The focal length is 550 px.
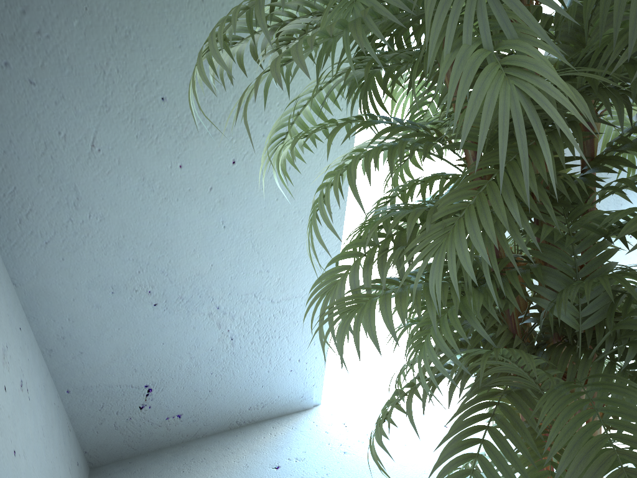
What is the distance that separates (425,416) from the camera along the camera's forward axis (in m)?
2.53

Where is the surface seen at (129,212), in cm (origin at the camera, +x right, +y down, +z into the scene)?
(-58, -8, 170)

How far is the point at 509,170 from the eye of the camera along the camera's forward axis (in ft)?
2.48

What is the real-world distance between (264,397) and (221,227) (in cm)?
109

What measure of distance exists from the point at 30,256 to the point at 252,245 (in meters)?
0.71

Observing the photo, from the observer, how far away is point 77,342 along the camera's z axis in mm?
1977

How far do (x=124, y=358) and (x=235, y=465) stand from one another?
0.67m

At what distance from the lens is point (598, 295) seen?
0.83 meters

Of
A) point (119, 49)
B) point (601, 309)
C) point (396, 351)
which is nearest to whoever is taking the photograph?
point (601, 309)

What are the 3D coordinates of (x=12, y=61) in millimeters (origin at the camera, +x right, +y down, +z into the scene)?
(-731, -423, 1319)

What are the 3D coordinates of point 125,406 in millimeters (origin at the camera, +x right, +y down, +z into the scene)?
(-806, 697, 2302)

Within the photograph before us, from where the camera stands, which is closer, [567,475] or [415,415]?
[567,475]

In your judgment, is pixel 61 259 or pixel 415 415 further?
pixel 415 415

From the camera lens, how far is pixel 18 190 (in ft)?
5.03

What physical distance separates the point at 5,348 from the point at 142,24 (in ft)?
3.12

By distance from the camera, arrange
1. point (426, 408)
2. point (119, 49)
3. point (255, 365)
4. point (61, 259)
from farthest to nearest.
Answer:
point (426, 408) > point (255, 365) > point (61, 259) > point (119, 49)

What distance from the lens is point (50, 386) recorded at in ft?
6.54

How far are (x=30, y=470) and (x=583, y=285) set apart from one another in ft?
4.98

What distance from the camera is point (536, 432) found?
90 cm

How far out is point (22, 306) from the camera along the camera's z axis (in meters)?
1.79

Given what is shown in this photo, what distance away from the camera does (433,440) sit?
230cm

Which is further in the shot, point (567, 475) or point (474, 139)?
point (474, 139)

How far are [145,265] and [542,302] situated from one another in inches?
54.1
